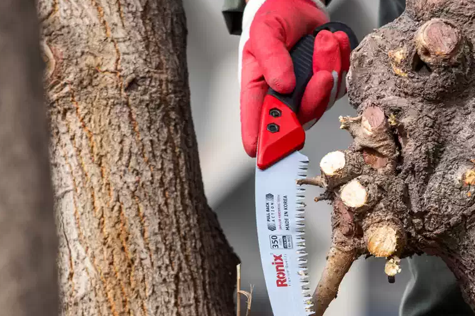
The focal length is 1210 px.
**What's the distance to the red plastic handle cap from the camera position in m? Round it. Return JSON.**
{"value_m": 1.3}

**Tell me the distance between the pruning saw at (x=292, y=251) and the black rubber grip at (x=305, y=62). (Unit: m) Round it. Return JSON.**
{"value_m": 0.2}

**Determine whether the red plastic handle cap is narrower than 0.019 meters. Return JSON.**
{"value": false}

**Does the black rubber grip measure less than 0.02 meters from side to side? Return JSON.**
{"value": false}

